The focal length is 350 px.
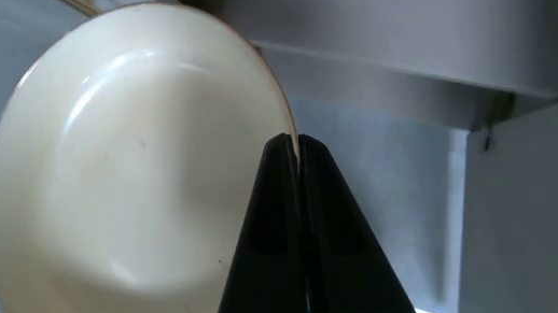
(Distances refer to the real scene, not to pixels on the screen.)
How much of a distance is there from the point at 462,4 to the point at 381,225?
1.748 feet

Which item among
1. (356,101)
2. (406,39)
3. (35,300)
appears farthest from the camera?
(356,101)

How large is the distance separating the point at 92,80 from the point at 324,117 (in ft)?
2.18

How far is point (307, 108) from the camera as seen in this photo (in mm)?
827

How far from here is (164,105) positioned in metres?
0.18

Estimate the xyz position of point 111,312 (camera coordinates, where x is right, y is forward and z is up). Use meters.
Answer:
(-0.081, 0.167, -0.076)

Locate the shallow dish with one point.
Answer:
(130, 178)

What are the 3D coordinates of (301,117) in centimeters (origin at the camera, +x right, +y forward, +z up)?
(5.2, 83.7, 9.3)

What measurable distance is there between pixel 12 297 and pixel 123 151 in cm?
8.2

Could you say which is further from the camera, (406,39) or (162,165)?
(406,39)

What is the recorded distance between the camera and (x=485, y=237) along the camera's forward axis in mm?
497

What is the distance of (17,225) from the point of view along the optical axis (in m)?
0.17

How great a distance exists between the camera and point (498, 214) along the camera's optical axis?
459mm

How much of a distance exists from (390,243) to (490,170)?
33.7cm

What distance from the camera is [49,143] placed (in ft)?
0.59

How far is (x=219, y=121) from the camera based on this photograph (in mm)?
176

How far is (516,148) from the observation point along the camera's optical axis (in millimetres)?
435
